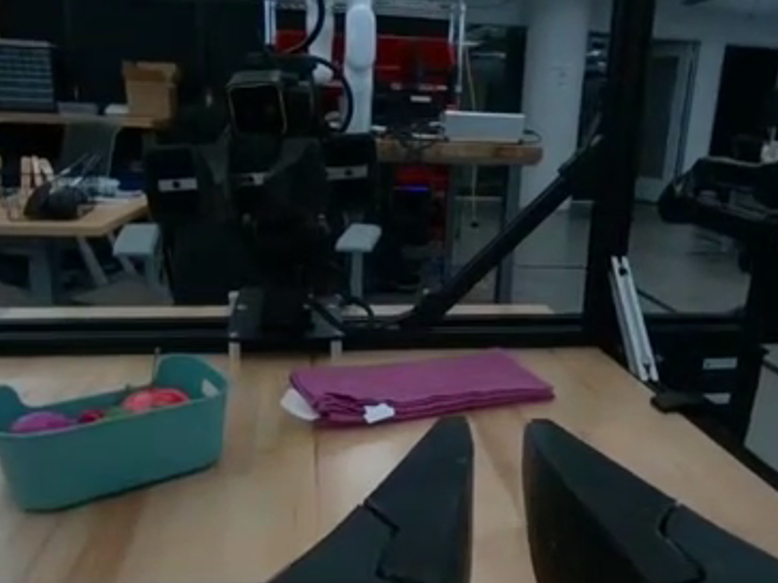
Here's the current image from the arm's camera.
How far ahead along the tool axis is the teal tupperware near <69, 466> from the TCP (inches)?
11.0 inches

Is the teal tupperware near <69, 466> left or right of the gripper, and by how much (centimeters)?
Left 23.8 centimeters

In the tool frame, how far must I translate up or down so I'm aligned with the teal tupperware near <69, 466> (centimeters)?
Down 16.9 centimeters

